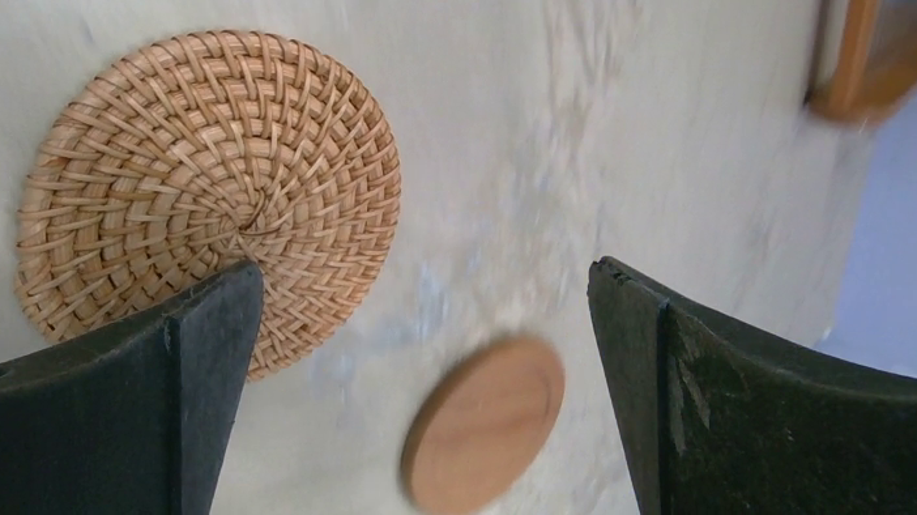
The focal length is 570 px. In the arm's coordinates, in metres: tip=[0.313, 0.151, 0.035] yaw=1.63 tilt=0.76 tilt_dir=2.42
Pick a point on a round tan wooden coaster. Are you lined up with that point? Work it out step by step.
Round tan wooden coaster: at (483, 422)
Going straight down, the gripper lands at: (367, 230)
Gap right in the image ≈ 0.054 m
Gap up in the image ≈ -0.105 m
Image right, in the arm's axes = (cos(yaw), sin(yaw)) = (cos(1.63), sin(1.63)) = (-0.059, 0.998)
Image up, in the arm's axes = (-sin(yaw), cos(yaw)) = (-0.998, -0.059)
Move = gap right × image right + gap up × image up = 0.054 × (-0.059, 0.998) + (-0.105) × (-0.998, -0.059) = (0.102, 0.060) m
Target = tip + move = (0.313, 0.151) + (0.102, 0.060) = (0.415, 0.211) m
Distance to move = √(0.102² + 0.060²) = 0.118 m
Lined up (within 0.02 m)? 0.118 ≥ 0.02, so no
